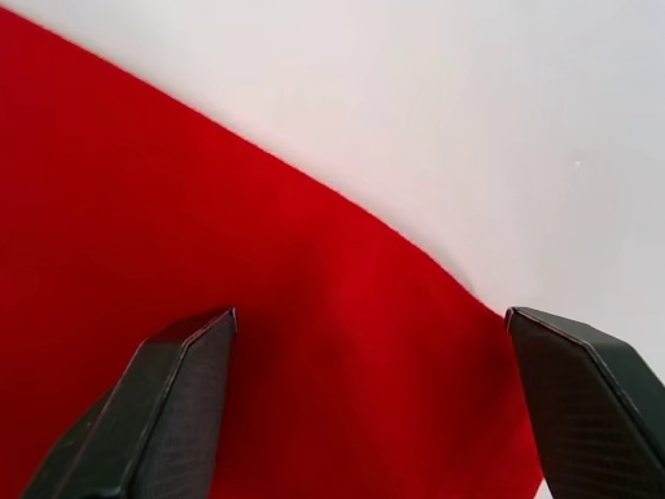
[request] Which of the surface at 367,399 and the surface at 583,149 is at the front, depth-wise? Answer in a sentence.
[reply] That would be the surface at 367,399.
[request] Checking: how far is the surface at 180,397 from my camera right now? A rough figure will do. Answer in a sentence.
[reply] I'd say 3 in.
[request] Measure how far the surface at 616,490 and the surface at 322,125 are from each other. A rough figure will do. Tell me briefly.
[reply] Estimated: 3 in.
